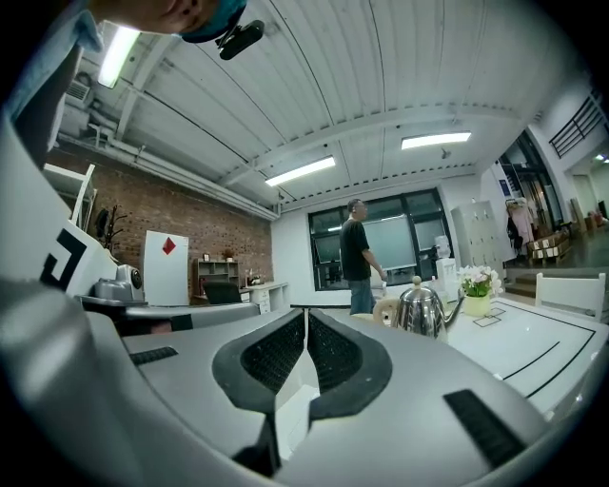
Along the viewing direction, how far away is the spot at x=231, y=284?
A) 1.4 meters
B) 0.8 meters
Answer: A) 1.4 meters
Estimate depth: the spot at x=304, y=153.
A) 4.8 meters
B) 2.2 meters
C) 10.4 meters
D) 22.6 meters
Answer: B) 2.2 meters
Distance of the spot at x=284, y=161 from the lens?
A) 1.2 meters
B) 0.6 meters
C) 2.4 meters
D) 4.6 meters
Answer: C) 2.4 meters
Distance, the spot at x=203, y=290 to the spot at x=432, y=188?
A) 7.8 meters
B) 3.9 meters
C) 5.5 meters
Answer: C) 5.5 meters
